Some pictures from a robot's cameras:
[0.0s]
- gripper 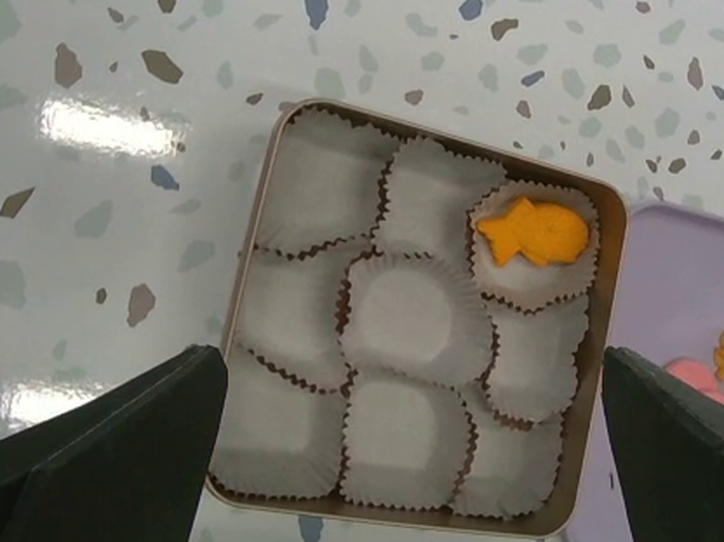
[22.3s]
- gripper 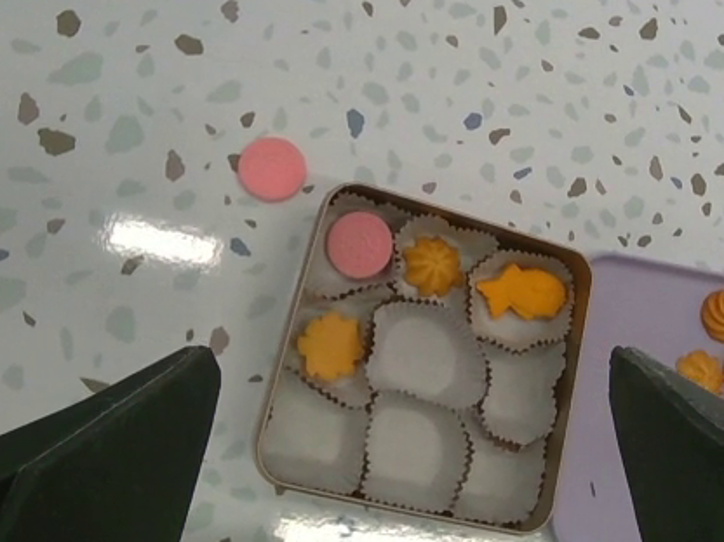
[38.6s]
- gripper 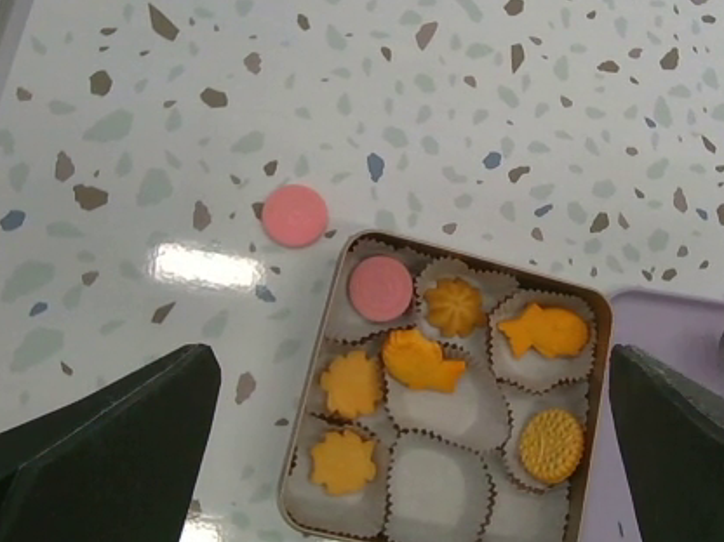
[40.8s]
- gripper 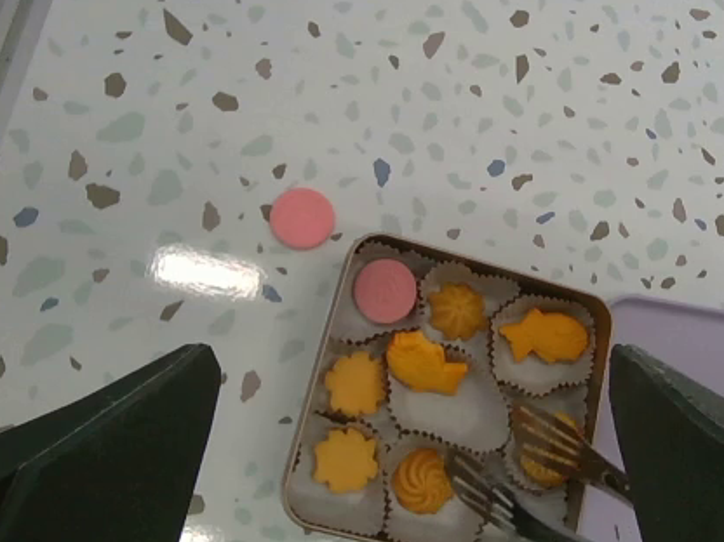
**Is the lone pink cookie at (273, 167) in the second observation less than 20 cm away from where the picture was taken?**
Nope

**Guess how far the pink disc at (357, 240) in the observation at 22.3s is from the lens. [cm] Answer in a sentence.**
It's about 44.9 cm away.

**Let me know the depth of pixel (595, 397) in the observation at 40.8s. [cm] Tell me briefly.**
Somewhere near 44.5 cm.

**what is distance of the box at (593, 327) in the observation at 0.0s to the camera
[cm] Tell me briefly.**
Looks like 35.0 cm.

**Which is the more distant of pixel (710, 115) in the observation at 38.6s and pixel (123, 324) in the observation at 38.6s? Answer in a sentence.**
It's pixel (710, 115) in the observation at 38.6s.

